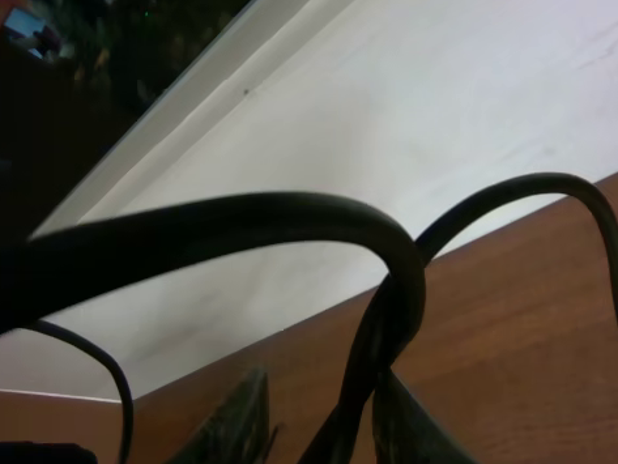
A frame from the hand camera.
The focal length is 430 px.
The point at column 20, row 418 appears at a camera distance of 0.829 metres.
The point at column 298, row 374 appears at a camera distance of 0.673 metres.
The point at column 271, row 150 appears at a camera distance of 0.388 metres.
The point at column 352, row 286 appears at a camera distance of 0.627 metres.
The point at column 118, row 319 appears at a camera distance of 0.636 metres.
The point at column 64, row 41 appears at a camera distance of 2.165 metres.
